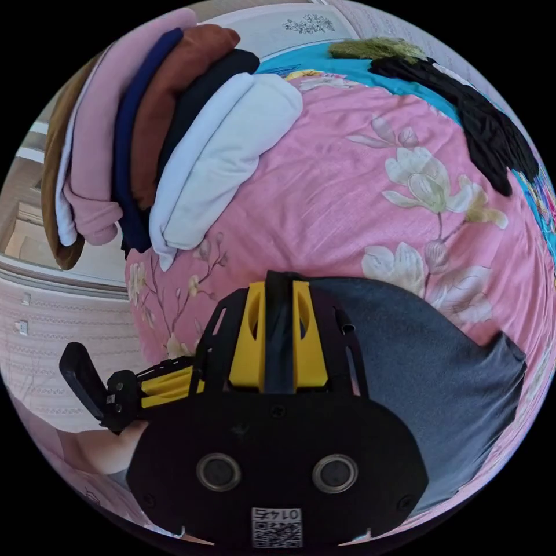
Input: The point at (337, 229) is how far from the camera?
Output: 13.0 centimetres from the camera.
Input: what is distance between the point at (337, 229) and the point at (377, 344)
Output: About 10.0 centimetres apart.
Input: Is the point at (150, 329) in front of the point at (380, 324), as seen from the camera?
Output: No
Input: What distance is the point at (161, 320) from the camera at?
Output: Close to 21.1 centimetres.
